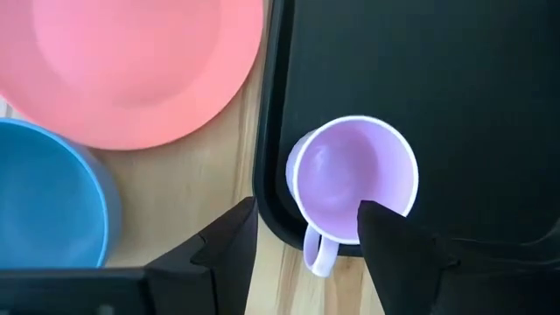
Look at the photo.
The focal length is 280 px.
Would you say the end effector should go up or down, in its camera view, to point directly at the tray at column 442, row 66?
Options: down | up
up
